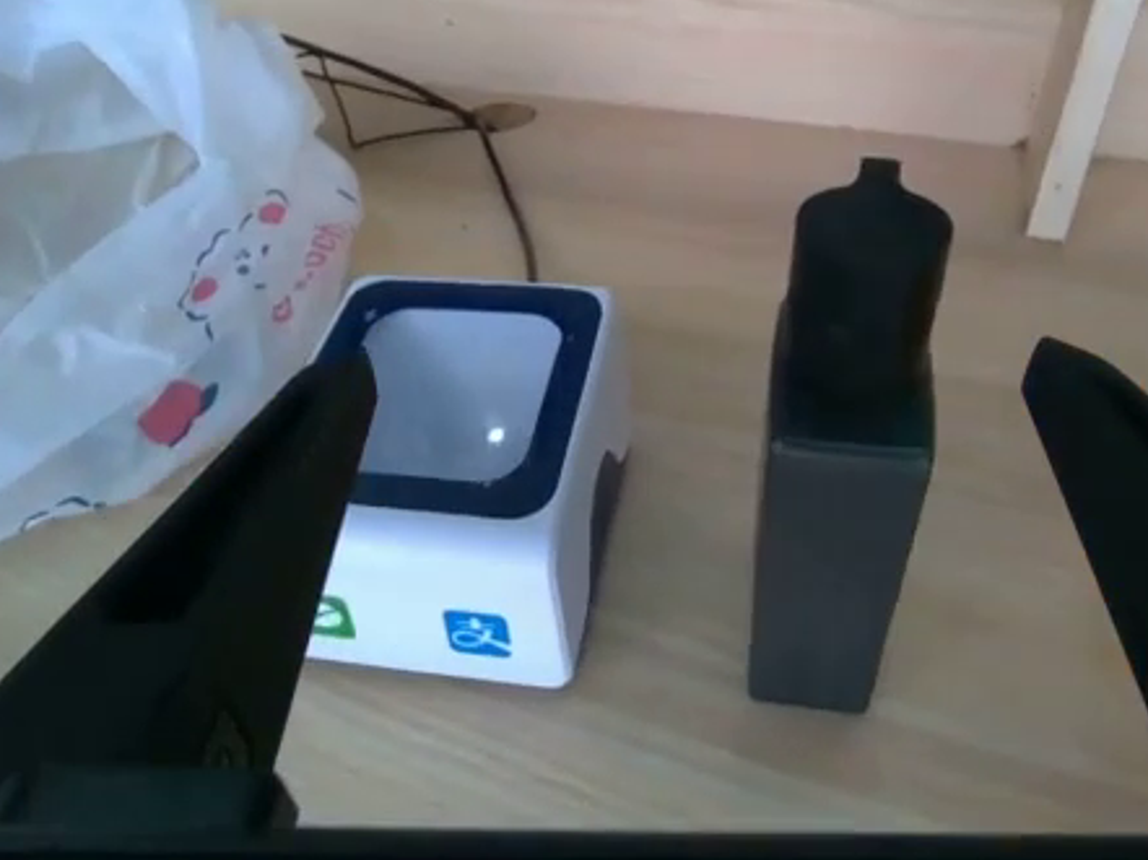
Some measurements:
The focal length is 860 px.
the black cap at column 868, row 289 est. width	1.1 in
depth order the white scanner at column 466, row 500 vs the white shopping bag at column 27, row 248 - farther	the white shopping bag
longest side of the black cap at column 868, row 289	2.1 in
